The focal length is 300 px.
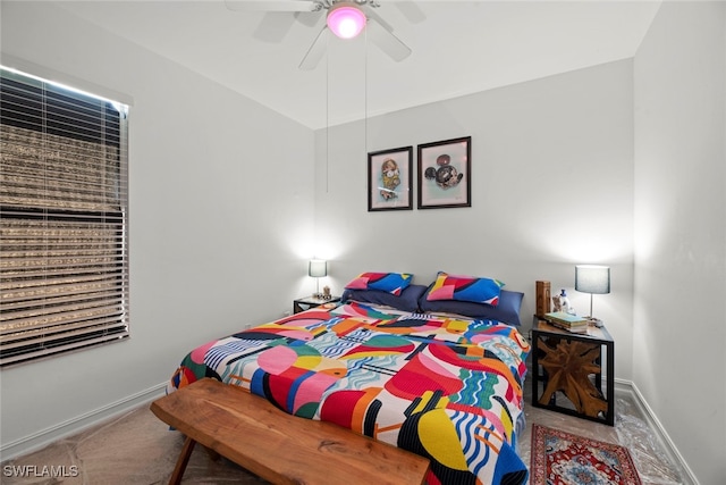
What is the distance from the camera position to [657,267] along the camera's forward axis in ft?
6.53

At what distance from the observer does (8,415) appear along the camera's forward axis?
5.82 ft

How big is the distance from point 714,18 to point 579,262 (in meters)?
1.70

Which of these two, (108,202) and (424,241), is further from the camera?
(424,241)

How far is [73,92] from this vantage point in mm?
2041

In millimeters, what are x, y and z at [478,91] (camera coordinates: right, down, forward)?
(1134, -1485, 3002)

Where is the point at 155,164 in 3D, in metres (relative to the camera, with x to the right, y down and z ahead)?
(-1.65, -0.62, 2.43)

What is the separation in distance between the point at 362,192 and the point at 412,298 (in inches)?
57.6

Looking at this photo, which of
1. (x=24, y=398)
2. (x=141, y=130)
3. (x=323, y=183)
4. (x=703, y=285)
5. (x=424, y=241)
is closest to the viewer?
(x=703, y=285)

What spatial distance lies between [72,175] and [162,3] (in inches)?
49.5

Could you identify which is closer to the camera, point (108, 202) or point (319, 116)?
point (108, 202)

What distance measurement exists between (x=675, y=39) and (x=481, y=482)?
2.52 metres

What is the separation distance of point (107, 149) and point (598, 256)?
12.7ft

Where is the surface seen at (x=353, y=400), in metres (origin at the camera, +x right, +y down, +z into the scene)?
(-0.04, 0.69, 1.34)

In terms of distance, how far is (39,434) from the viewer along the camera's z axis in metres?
1.87

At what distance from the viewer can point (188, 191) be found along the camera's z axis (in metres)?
2.66

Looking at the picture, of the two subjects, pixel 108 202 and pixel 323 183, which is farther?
pixel 323 183

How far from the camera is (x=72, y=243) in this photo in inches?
79.4

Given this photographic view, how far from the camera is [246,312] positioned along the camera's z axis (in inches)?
126

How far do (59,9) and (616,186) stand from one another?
415 centimetres

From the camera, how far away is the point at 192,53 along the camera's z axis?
2441 mm

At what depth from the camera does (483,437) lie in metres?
1.12

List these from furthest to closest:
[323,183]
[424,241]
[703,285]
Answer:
[323,183]
[424,241]
[703,285]
